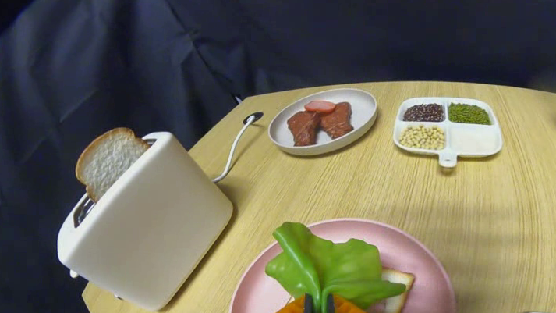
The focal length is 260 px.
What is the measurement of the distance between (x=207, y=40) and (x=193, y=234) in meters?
0.92

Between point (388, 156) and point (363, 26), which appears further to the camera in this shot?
point (363, 26)

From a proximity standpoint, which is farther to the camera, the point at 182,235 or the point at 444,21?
the point at 444,21

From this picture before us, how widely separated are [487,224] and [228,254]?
31.9 cm

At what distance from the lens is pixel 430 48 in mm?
490

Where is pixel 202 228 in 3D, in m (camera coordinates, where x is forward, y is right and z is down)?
(0.313, -0.102, 0.103)

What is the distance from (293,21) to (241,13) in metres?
0.22

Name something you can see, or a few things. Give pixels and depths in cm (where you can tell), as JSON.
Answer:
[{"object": "round wooden table", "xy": [555, 232]}, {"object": "leafy greens", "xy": [326, 266], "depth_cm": 14.4}, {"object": "cream toaster", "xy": [149, 223], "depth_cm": 25.5}, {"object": "bread slice", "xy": [393, 311], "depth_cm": 15.1}, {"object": "pink plate", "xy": [430, 278], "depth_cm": 16.3}]

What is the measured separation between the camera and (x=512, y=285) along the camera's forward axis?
0.13 metres

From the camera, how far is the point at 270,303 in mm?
217

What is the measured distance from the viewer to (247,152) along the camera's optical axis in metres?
0.52

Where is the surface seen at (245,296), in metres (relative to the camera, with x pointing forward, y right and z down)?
(0.223, -0.039, 0.159)

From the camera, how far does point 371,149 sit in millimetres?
367

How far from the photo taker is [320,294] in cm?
12.3

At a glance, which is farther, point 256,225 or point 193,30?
point 193,30

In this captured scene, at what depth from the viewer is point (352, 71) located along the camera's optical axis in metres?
0.70

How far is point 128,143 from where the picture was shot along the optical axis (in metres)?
0.27

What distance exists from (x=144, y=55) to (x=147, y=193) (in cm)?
89.7
